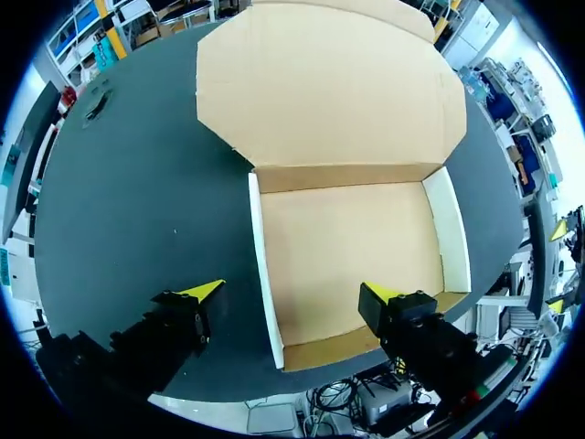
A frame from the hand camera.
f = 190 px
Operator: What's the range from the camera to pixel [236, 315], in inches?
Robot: About 5.5 inches
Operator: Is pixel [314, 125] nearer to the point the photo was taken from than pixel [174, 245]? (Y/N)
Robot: Y
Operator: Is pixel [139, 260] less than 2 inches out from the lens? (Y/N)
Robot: N
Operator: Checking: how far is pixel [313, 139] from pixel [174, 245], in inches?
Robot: About 5.7 inches
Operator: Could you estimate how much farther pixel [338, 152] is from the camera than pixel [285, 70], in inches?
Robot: About 1.2 inches
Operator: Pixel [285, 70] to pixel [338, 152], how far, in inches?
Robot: About 2.7 inches
